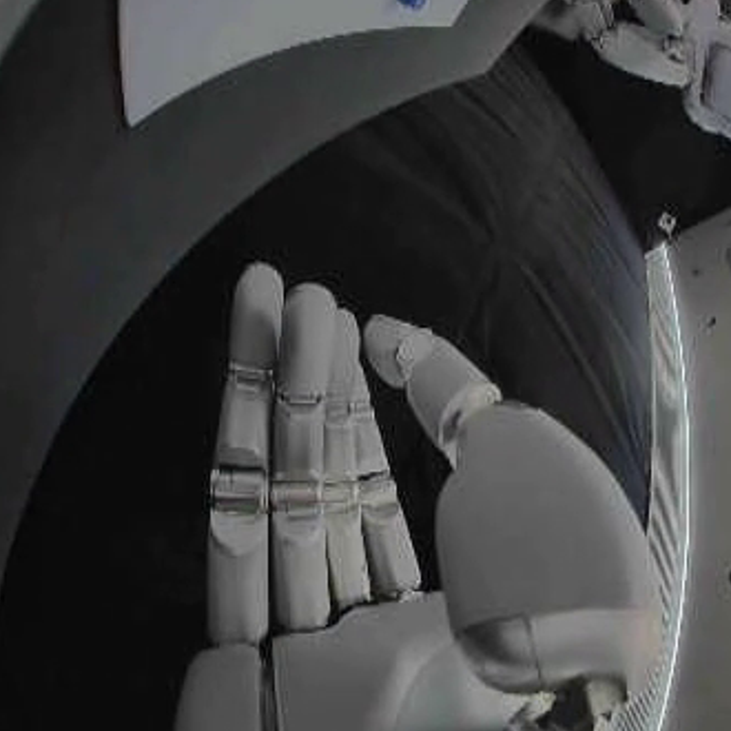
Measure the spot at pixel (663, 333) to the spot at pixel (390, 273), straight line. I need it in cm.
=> 238.2 centimetres
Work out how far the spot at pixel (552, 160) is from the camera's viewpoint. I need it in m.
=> 1.288 metres
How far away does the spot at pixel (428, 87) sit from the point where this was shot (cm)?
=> 43.2 centimetres
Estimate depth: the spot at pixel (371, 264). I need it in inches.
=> 27.0 inches
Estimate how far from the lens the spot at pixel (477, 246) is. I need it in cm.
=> 85.0 centimetres
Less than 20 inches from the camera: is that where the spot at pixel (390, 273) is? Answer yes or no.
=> no
